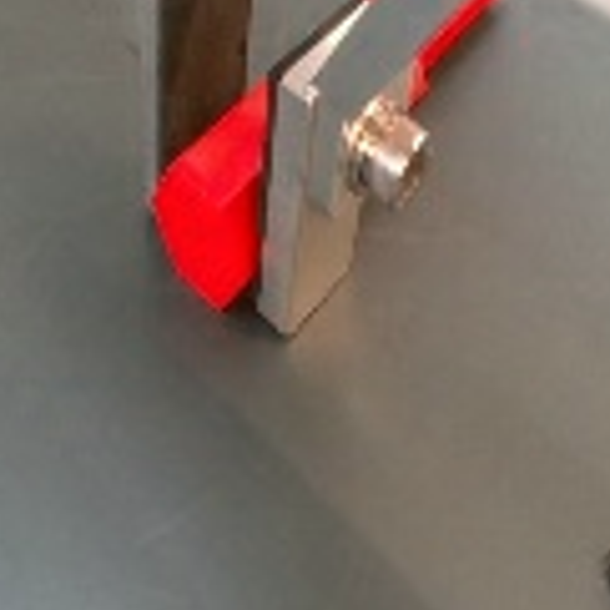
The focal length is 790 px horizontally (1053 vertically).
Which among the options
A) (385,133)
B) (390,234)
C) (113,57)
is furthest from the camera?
(113,57)

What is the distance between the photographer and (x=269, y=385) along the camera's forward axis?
13.8 centimetres

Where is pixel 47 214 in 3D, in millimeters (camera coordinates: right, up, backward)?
(-51, 14, -153)

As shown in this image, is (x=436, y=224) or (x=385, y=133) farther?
(x=436, y=224)

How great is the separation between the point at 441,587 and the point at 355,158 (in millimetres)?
52

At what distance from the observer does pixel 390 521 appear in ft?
0.416

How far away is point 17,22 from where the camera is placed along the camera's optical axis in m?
0.182

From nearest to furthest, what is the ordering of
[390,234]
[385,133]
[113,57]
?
[385,133] < [390,234] < [113,57]

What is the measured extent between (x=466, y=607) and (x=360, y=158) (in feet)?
0.178

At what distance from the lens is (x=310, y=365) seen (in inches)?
5.53

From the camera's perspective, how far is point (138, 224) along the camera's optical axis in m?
0.154

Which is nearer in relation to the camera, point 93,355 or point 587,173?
point 93,355

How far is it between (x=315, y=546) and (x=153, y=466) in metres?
0.028

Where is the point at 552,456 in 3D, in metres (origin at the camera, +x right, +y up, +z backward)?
(0.040, -0.019, -0.136)

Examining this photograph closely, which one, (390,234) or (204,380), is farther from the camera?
(390,234)

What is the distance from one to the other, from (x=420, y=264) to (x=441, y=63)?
0.047m

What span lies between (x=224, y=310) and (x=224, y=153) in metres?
0.023

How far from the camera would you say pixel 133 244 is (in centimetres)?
15.1

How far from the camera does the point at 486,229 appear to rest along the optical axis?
16.1 cm

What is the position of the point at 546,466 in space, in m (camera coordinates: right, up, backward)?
(0.039, -0.020, -0.135)

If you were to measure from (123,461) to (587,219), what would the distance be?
0.098 metres

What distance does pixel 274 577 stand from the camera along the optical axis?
12.0 centimetres

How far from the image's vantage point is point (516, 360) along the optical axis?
0.145 meters
